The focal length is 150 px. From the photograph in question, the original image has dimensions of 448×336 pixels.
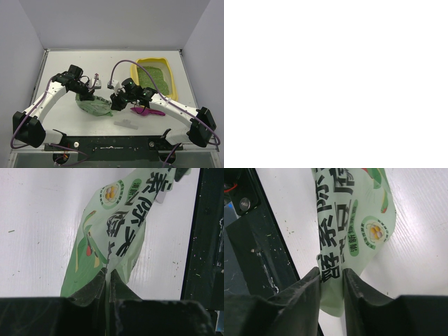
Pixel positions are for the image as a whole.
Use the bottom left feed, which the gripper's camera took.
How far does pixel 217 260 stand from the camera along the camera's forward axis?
1.041ft

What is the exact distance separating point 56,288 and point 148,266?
0.19 meters

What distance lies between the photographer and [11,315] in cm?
3.2

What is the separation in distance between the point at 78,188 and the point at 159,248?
0.642 feet

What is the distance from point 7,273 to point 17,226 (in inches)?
3.56

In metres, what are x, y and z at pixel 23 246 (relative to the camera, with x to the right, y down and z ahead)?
(-0.164, -0.011, 0.284)

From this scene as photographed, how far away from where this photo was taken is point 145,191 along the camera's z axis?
0.388 ft

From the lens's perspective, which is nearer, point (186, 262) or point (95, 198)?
point (95, 198)

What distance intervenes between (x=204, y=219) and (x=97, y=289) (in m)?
0.31

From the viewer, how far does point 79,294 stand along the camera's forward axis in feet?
0.27

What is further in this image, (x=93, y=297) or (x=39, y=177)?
(x=39, y=177)

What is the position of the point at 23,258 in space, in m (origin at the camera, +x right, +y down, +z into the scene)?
(-0.165, 0.012, 0.285)

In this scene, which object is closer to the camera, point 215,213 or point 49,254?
point 49,254

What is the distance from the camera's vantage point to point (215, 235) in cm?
31.4

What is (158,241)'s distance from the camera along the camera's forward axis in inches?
12.03

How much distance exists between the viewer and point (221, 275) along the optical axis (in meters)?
0.32

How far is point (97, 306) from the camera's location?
69 mm

